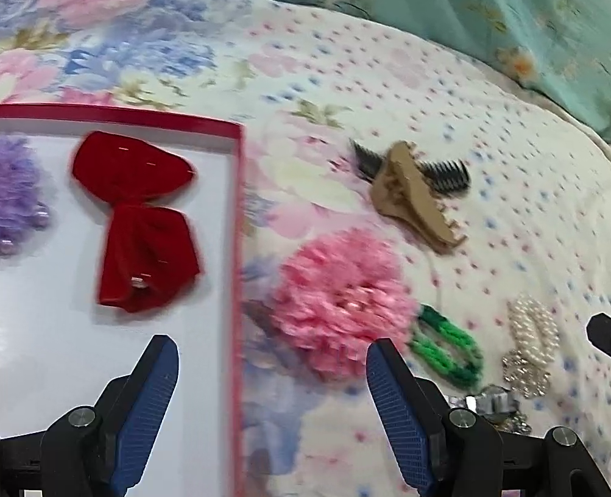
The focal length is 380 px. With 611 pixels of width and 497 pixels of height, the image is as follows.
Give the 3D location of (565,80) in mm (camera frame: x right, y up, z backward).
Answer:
(532, 330, -567)

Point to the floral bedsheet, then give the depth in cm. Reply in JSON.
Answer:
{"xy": [412, 90], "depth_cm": 43.8}

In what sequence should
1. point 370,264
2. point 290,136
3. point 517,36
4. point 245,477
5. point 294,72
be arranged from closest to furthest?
point 245,477, point 370,264, point 290,136, point 294,72, point 517,36

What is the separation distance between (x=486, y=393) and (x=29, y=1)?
592 mm

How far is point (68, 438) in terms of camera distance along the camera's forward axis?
0.202 ft

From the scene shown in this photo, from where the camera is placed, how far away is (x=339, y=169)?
327 millimetres

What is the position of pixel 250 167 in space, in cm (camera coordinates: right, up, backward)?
(-4.2, 6.3, -28.4)

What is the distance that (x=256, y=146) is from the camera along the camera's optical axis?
0.299 meters

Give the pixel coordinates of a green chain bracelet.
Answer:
[448,346]

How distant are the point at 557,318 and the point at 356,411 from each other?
221 millimetres

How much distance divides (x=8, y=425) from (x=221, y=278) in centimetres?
15.6

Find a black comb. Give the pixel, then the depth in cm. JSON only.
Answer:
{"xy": [445, 172], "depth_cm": 36.8}

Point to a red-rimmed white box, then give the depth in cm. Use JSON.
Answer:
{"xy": [236, 273], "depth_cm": 20.6}

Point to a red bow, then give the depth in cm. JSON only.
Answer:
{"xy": [144, 230], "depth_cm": 20.5}

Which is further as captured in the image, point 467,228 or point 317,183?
point 467,228

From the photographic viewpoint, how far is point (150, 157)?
9.31 inches

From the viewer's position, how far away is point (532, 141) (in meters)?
0.488

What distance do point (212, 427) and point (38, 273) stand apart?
13.7 cm

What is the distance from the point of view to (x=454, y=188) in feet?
1.176

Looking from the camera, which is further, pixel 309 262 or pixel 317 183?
pixel 317 183

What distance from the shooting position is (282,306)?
8.16 inches

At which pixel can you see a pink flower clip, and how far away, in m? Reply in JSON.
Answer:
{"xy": [342, 300], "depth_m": 0.215}

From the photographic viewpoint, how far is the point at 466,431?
0.073 m
